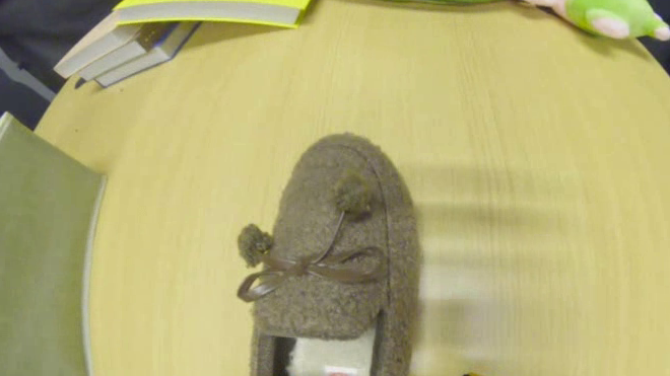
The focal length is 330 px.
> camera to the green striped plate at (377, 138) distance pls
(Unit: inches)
not in this picture
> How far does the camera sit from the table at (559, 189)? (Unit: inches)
8.4
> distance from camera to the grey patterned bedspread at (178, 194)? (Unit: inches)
no grey patterned bedspread in this image
